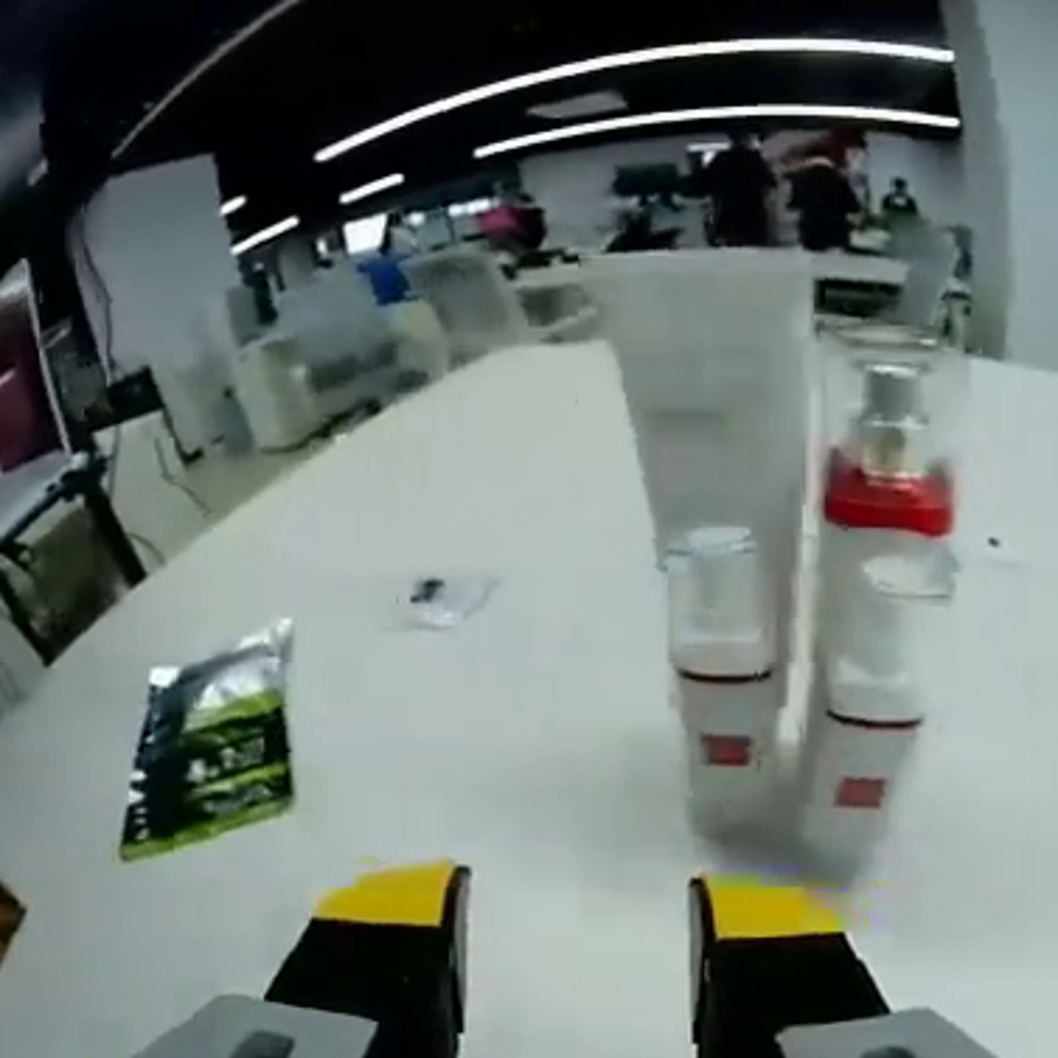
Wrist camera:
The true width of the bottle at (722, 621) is 0.03 meters.
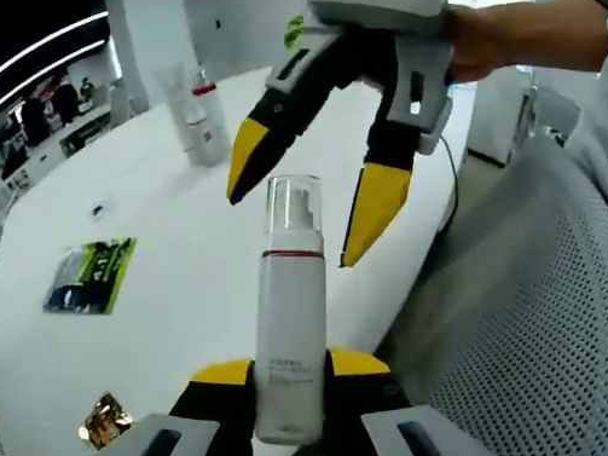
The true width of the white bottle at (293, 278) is 0.03 meters.
